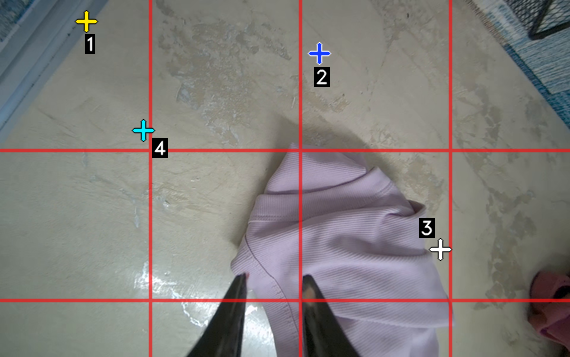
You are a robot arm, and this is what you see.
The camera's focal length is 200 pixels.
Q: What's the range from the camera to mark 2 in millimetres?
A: 230 millimetres
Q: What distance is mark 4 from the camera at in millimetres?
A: 186 millimetres
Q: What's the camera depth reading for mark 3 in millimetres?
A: 278 millimetres
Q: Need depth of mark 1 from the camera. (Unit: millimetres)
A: 175 millimetres
